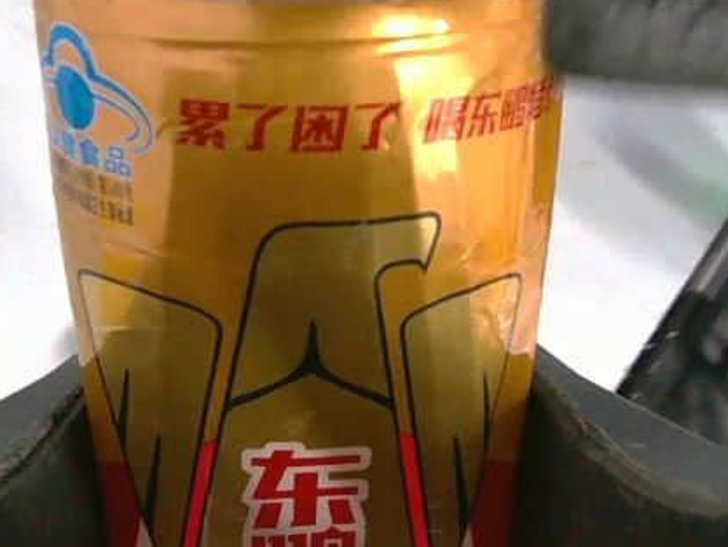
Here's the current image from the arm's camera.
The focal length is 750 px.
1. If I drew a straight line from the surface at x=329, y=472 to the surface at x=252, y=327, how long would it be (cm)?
2.0
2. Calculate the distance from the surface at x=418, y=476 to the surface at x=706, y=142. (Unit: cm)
40.0
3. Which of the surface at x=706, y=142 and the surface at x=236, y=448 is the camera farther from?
surface at x=706, y=142
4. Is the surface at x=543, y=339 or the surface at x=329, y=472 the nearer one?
surface at x=329, y=472
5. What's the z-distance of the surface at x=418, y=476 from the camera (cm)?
9.1
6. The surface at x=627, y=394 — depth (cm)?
37.2
